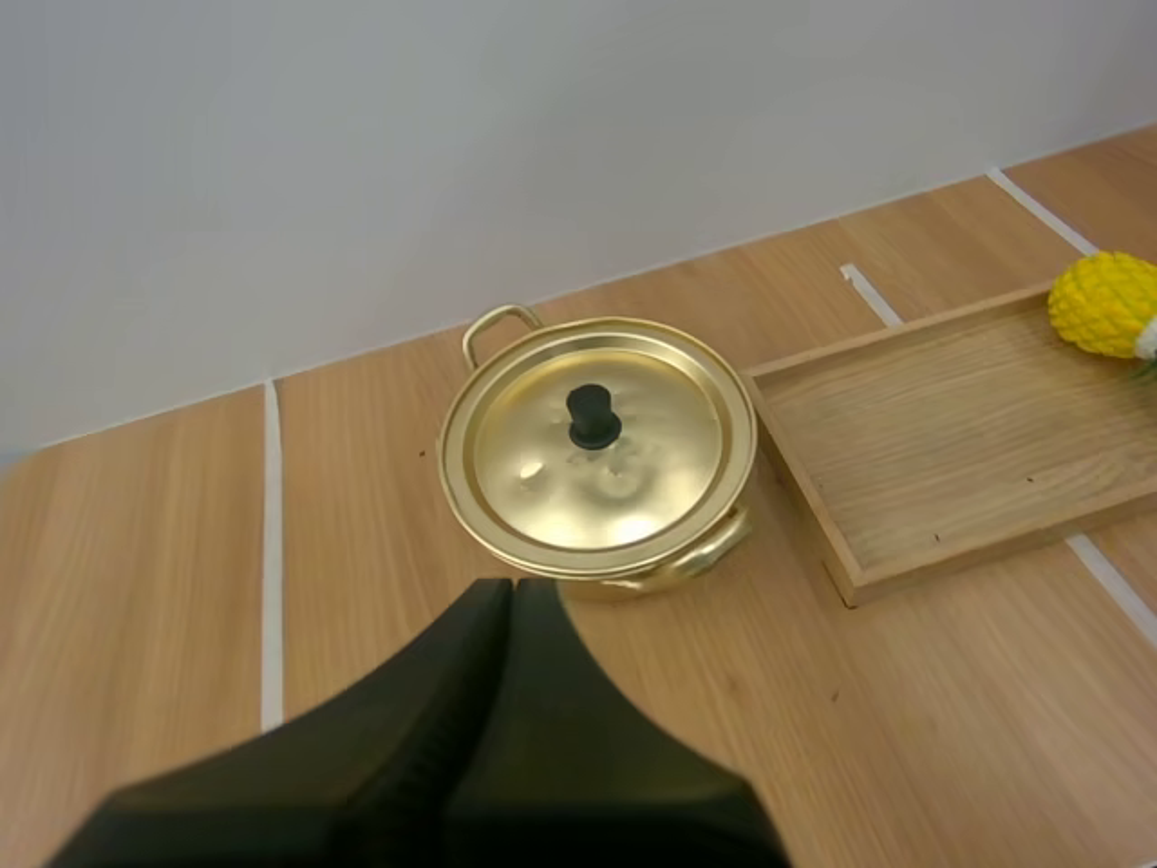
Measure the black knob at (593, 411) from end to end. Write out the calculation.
Physical span ≈ 3.4 cm
Opposite edges: (591, 383), (596, 448)
Span in pixels = sqrt((596 - 591)^2 + (448 - 383)^2) = 65 px
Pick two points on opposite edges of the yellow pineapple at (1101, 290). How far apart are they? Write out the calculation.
Physical span ≈ 6.2 cm
Opposite edges: (1101, 252), (1101, 355)
Span in pixels = 355 - 252 = 103 px
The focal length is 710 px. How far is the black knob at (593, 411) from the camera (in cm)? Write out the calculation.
Depth = focal length * physical span / span in pixels = 710 * 3.4 / 65 = 37.1 cm
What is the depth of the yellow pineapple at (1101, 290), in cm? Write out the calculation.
Depth = focal length * physical span / span in pixels = 710 * 6.2 / 103 = 42.7 cm
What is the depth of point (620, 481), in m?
0.353
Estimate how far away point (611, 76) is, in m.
0.437
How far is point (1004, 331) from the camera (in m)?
0.464
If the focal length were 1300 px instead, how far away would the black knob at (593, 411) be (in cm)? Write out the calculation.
Depth = focal length * physical span / span in pixels = 1300 * 3.4 / 65 = 68.0 cm
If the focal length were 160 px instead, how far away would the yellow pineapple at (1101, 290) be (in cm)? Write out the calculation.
Depth = focal length * physical span / span in pixels = 160 * 6.2 / 103 = 9.6 cm
